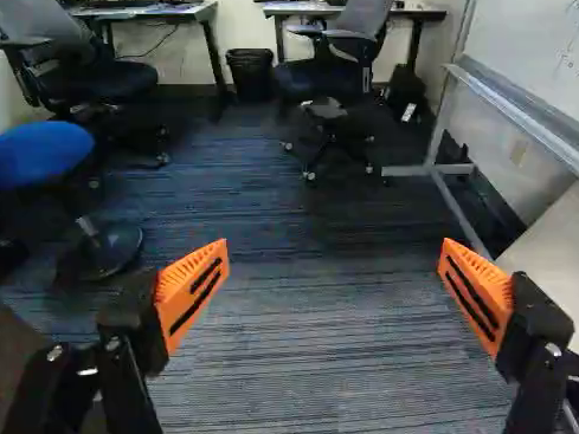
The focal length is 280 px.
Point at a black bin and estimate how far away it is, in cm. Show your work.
Pixel: (250, 65)
Opposite edges: (249, 49), (249, 102)
Size in the image = 102 - 49 = 53 px
True size ≈ 42.8 cm
Depth = focal length · true size / size in the image = 280 · 42.8 / 53 = 226.1 cm
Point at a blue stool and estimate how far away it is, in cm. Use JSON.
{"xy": [34, 154], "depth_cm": 81.1}
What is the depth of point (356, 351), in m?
0.943
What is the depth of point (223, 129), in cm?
212.4
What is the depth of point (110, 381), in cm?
9.0
